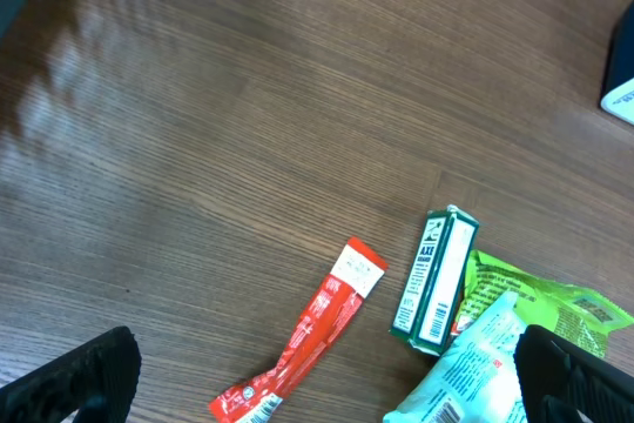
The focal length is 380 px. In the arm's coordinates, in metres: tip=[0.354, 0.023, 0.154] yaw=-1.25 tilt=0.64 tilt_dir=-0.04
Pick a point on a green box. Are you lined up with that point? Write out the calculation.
Green box: at (426, 311)
Going straight down, the gripper lands at: (262, 295)
Offset right in the picture ≈ 0.103 m
Offset up in the picture ≈ -0.009 m
Picture right, in the arm's axes = (cos(yaw), sin(yaw)) = (cos(-1.25), sin(-1.25)) = (0.315, -0.949)
Picture up, in the arm's axes = (-sin(yaw), cos(yaw)) = (0.949, 0.315)
Move = offset right × picture right + offset up × picture up = 0.103 × (0.315, -0.949) + (-0.009) × (0.949, 0.315) = (0.024, -0.101) m
New position = tip + move = (0.354, 0.023) + (0.024, -0.101) = (0.378, -0.078) m
Length of the move = √(0.024² + (-0.101)²) = 0.104 m
Lined up (within 0.02 m)? 0.104 ≥ 0.02, so no
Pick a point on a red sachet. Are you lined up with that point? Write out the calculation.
Red sachet: at (249, 401)
Going straight down, the gripper lands at: (262, 295)
Offset right in the picture ≈ -0.008 m
Offset up in the picture ≈ -0.065 m
Picture right, in the arm's axes = (cos(yaw), sin(yaw)) = (cos(-1.25), sin(-1.25)) = (0.315, -0.949)
Picture up, in the arm's axes = (-sin(yaw), cos(yaw)) = (0.949, 0.315)
Move = offset right × picture right + offset up × picture up = -0.008 × (0.315, -0.949) + (-0.065) × (0.949, 0.315) = (-0.064, -0.013) m
New position = tip + move = (0.354, 0.023) + (-0.064, -0.013) = (0.290, 0.010) m
Length of the move = √((-0.064)² + (-0.013)²) = 0.065 m
Lined up (within 0.02 m)? 0.065 ≥ 0.02, so no
